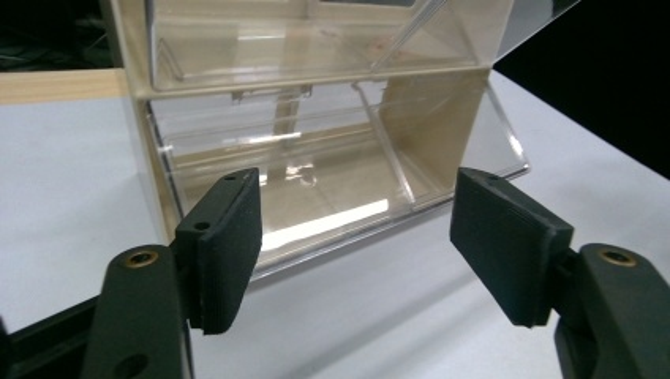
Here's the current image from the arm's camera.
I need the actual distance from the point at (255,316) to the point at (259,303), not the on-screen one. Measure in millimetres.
9 millimetres

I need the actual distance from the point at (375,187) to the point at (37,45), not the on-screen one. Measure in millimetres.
1759 millimetres

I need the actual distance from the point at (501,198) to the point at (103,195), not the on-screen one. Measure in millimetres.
285 millimetres

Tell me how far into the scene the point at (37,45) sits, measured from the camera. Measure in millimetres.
1402 millimetres

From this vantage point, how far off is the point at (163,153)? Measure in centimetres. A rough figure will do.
16 centimetres

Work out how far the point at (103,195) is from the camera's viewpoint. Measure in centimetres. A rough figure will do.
27 centimetres

